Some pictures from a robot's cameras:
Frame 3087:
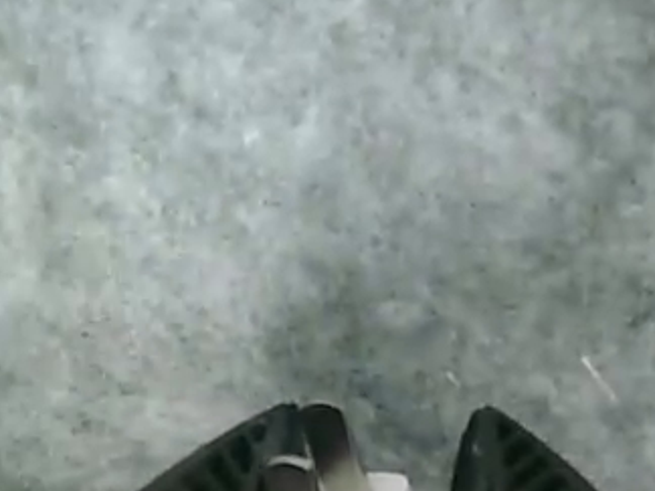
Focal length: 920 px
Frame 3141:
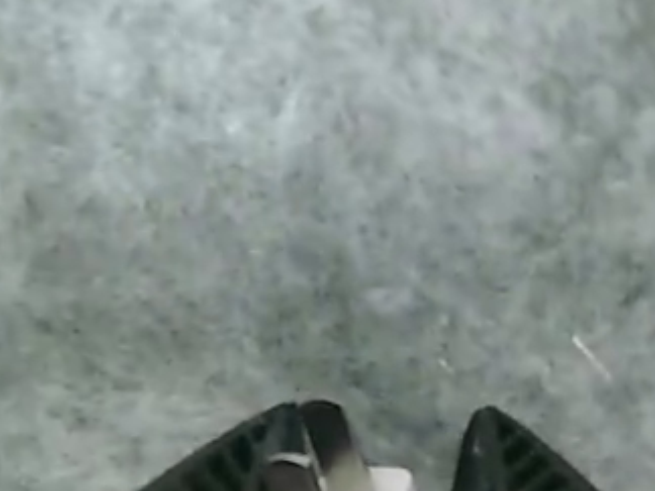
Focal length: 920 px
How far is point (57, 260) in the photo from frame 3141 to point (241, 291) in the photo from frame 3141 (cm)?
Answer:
2.6cm
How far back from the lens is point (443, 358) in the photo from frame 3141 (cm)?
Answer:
13.1cm
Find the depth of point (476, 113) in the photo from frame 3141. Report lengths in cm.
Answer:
12.7cm
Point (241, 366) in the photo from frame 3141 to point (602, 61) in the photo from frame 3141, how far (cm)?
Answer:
6.6cm
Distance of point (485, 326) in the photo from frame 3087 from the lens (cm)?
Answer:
12.7cm
